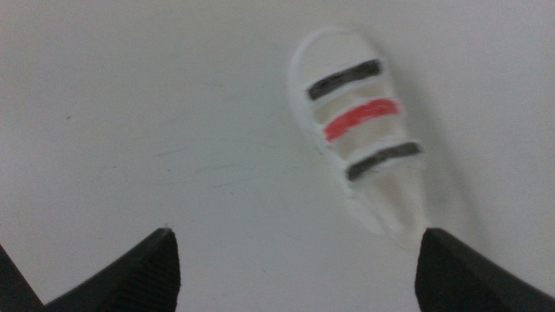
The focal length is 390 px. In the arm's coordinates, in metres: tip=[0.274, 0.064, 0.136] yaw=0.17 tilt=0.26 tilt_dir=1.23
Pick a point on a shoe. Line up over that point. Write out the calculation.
Shoe: at (360, 138)
Spot straight below the gripper: (261, 186)
Offset right in the image ≈ 0.046 m
Offset up in the image ≈ 0.033 m
Image right, in the arm's axes = (cos(yaw), sin(yaw)) = (cos(0.17), sin(0.17)) = (0.986, 0.169)
Image up, in the arm's axes = (-sin(yaw), cos(yaw)) = (-0.169, 0.986)
Move = offset right × image right + offset up × image up = 0.046 × (0.986, 0.169) + 0.033 × (-0.169, 0.986) = (0.040, 0.040) m
Goal = tip + move = (0.274, 0.064) + (0.040, 0.040) = (0.314, 0.104) m
Distance to move = √(0.040² + 0.040²) = 0.057 m
Lined up already (within 0.02 m)? 0.057 ≥ 0.02, so no
